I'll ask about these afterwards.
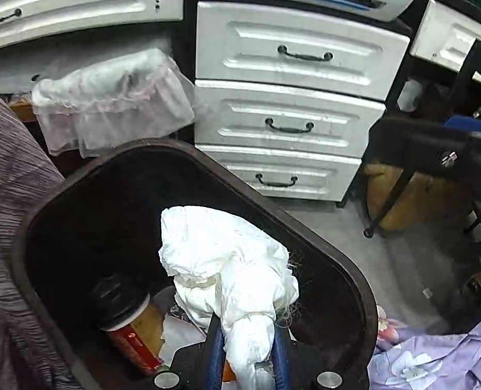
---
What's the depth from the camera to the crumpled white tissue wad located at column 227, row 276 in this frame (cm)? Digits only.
11.4
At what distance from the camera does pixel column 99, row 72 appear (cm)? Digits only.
58.7
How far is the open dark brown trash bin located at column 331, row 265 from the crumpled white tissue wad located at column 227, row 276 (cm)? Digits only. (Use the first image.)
16.0
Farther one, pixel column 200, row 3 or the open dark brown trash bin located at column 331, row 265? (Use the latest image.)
pixel column 200, row 3
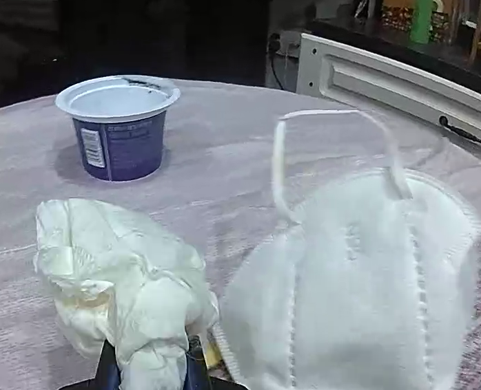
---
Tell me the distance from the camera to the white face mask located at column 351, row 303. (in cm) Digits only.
15.5
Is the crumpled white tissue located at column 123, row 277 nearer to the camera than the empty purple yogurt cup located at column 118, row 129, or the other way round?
crumpled white tissue
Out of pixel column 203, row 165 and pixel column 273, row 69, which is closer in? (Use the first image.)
pixel column 203, row 165
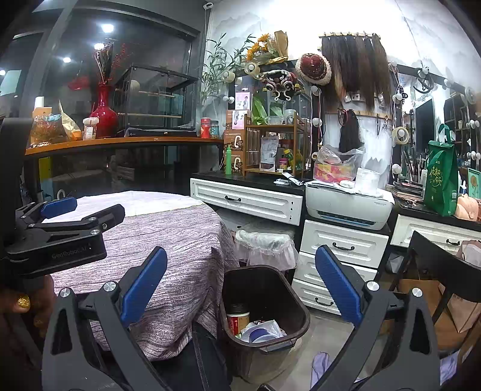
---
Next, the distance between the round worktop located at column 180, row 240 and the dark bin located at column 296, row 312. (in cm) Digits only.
36.5
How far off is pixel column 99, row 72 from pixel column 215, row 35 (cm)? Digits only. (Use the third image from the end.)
24.9
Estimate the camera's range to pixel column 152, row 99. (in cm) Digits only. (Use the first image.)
63.1
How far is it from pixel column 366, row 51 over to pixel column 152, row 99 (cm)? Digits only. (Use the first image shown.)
45.6
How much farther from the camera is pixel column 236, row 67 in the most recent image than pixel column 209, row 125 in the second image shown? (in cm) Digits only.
89.9
